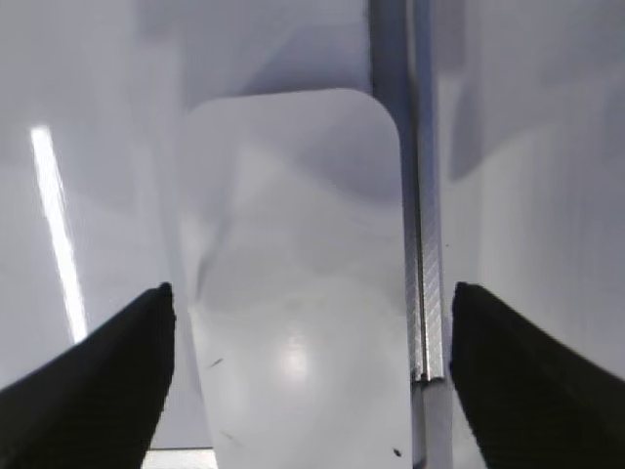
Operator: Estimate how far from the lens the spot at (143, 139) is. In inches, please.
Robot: around 6.5 inches
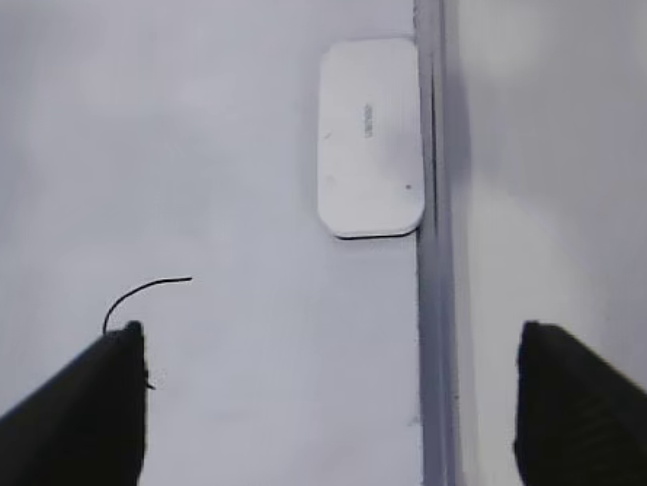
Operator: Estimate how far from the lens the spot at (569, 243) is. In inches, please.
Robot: around 16.6 inches
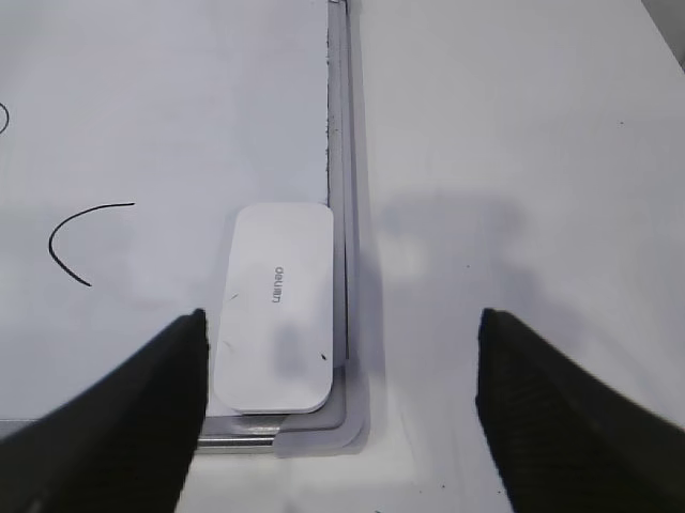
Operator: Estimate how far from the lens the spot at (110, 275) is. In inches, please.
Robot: around 13.6 inches
